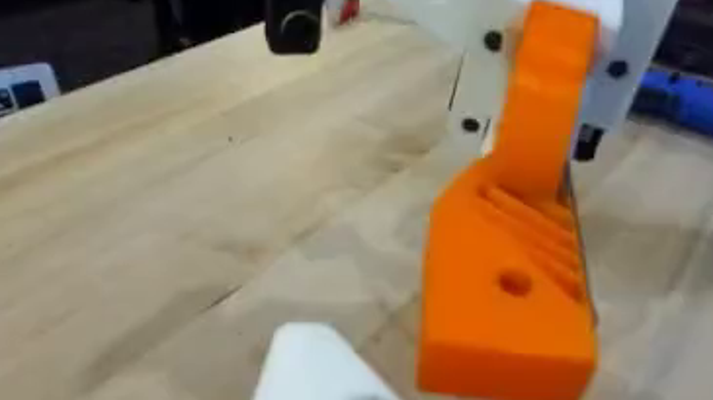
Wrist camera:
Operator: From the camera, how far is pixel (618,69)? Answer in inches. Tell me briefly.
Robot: Pixel (618,69) lies at roughly 9.9 inches from the camera.
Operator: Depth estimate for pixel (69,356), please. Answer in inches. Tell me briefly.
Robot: The camera sees pixel (69,356) at a depth of 16.0 inches.
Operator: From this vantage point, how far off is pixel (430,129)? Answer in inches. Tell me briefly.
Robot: The distance from the camera to pixel (430,129) is 24.8 inches.
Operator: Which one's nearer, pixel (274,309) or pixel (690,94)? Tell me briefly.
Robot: Pixel (274,309) and pixel (690,94) differ in depth, and the closer of them is pixel (274,309).
